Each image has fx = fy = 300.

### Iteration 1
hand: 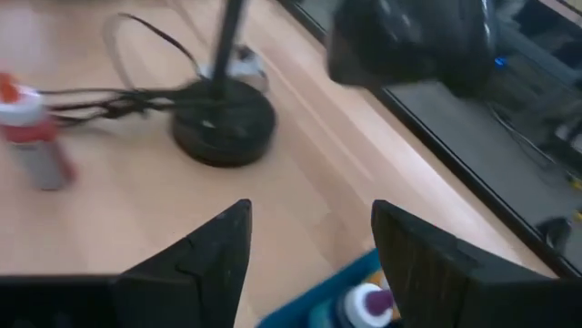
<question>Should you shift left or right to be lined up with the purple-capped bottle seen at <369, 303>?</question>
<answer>right</answer>
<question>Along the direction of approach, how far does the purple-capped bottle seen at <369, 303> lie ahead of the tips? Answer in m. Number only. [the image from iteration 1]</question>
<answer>0.052</answer>

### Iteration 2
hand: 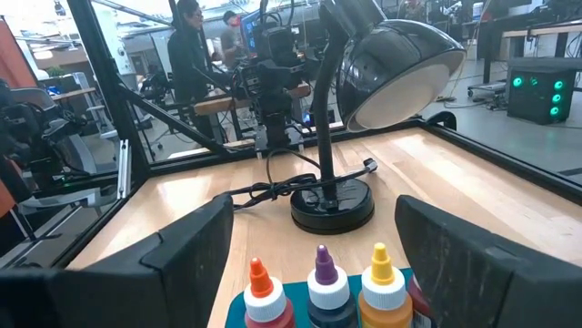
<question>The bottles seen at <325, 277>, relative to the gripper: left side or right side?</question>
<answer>right</answer>
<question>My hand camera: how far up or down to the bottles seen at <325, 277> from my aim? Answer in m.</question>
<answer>0.079 down</answer>
